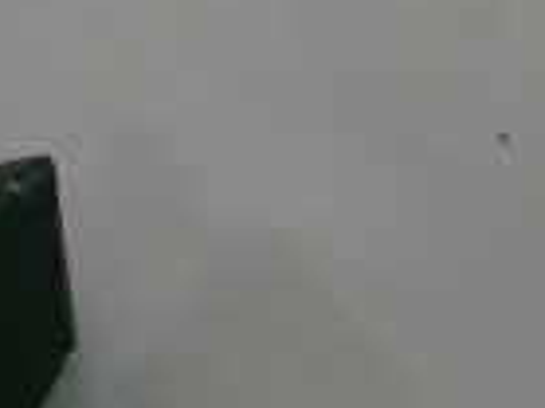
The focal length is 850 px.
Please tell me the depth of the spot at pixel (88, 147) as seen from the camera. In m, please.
0.125 m

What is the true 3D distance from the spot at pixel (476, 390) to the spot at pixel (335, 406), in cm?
1.8 cm

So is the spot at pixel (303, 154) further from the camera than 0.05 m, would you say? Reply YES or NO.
YES

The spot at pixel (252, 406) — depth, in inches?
4.3 in

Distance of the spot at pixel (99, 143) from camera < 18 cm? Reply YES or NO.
YES

